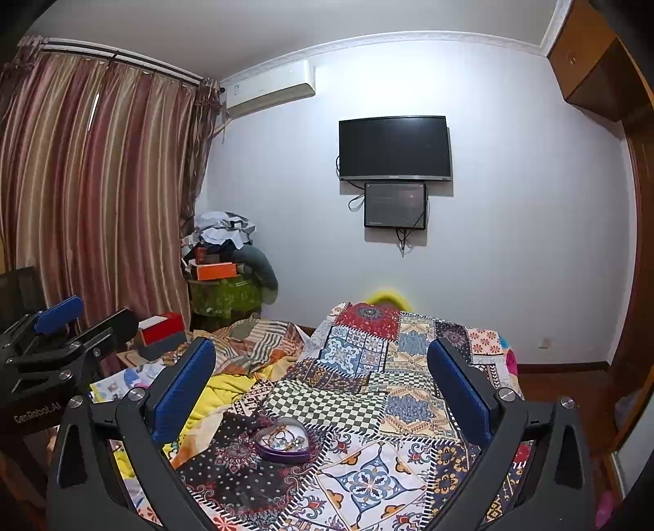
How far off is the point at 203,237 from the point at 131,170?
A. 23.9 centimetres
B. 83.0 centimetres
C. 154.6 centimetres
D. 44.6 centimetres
B
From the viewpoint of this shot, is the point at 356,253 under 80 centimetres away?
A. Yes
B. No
B
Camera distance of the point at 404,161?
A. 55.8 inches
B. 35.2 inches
A
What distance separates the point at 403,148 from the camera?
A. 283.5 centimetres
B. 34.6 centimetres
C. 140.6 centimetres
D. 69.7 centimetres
C
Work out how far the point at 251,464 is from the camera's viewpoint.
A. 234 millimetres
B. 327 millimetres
B
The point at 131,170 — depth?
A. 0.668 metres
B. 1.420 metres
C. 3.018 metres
B
